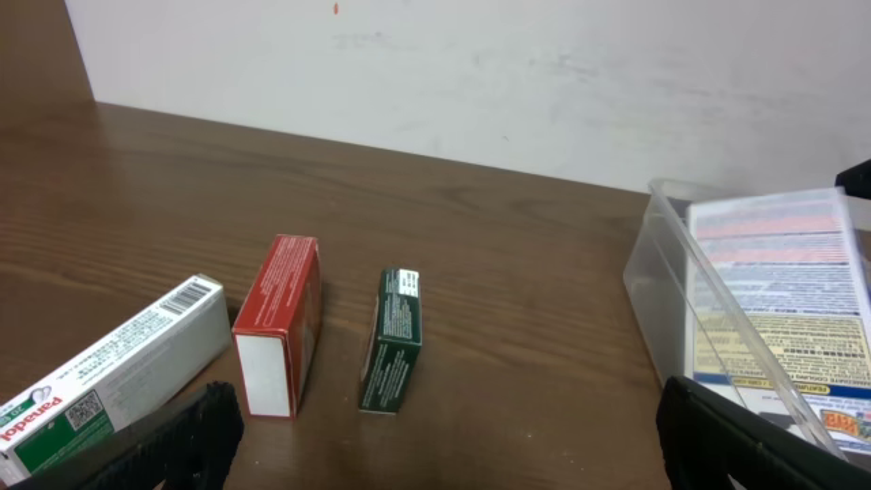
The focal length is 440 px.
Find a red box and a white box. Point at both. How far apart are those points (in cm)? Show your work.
Red box: at (276, 328), depth: about 22.2 cm
White box: at (119, 380), depth: about 21.9 cm
Gap in the image plane: about 8.2 cm
Depth gap = 22.2 - 21.9 = 0.3 cm
Total distance = sqrt(gap in the image plane^2 + depth gap^2) = sqrt(8.2^2 + 0.3^2) = 8.2 cm
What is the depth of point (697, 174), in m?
0.575
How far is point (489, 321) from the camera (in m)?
0.353
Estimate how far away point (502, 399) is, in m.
0.292
